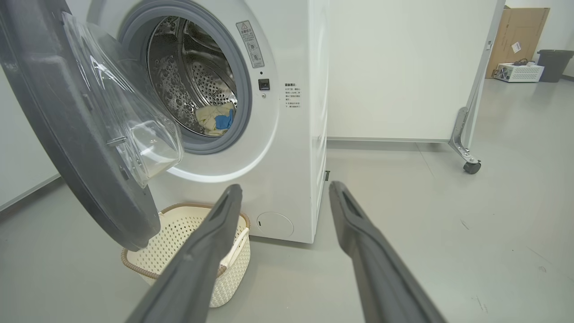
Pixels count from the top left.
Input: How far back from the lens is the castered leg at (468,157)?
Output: 0.924 m
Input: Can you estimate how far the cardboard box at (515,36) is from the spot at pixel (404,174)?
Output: 2.523 m
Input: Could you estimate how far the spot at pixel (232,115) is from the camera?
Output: 0.627 m
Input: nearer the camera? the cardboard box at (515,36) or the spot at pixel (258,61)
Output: The spot at pixel (258,61)
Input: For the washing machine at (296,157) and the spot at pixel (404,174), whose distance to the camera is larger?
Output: The spot at pixel (404,174)
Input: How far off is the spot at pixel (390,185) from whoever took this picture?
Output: 0.882 m
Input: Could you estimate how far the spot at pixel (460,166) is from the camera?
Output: 0.963 m
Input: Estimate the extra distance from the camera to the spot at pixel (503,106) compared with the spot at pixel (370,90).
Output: 0.583 m
